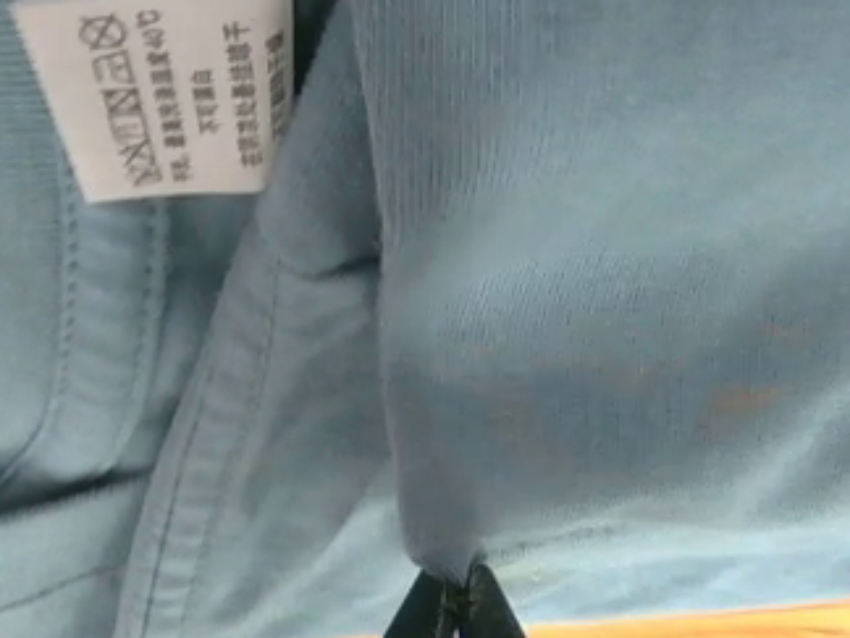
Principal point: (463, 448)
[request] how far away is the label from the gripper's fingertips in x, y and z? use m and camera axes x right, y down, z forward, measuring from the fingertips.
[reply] -0.022, -0.050, -0.070
